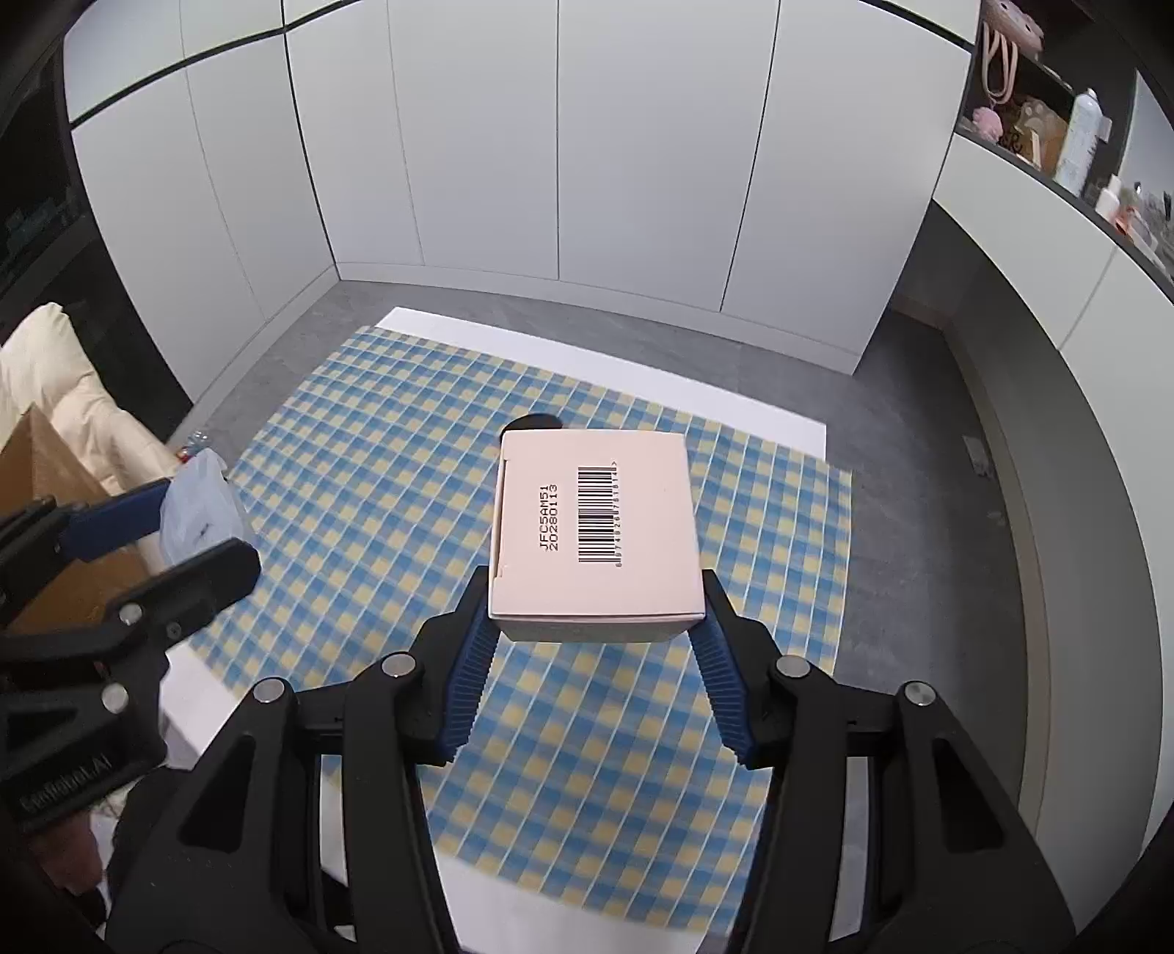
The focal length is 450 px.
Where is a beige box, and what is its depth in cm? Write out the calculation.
Position in the image: (593, 548)
Edges: (491, 535), (695, 535)
Size in the image = 695 − 491 = 204 px
Physical size ≈ 4.9 cm
Depth = focal length × physical size ÷ size in the image = 450 × 4.9 ÷ 204 = 10.8 cm
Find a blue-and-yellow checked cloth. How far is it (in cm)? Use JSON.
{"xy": [593, 787], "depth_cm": 23.8}
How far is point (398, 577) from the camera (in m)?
0.322
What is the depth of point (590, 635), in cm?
11.3
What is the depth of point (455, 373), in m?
0.454
